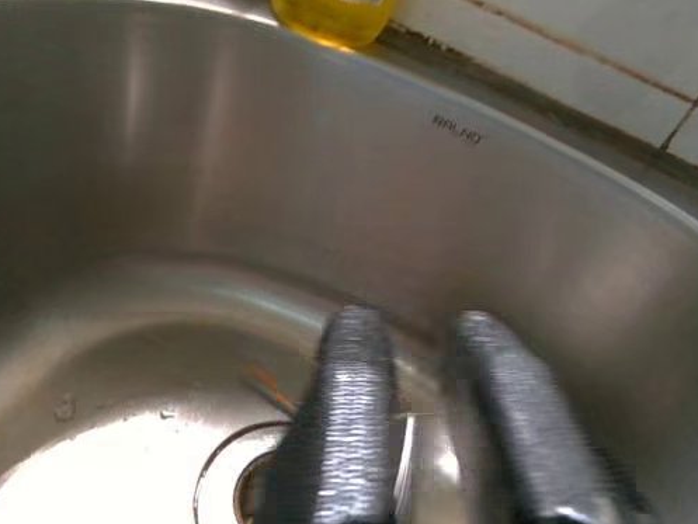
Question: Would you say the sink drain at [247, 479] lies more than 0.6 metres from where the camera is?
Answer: no

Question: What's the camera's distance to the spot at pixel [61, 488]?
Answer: 0.316 metres

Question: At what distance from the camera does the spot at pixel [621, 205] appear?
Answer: 0.313 metres

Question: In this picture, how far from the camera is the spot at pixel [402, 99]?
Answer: 0.332 metres

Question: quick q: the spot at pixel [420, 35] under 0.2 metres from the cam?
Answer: no

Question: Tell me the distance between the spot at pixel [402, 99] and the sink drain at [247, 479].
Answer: 0.247 metres

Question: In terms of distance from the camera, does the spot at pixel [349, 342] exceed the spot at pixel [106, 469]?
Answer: no

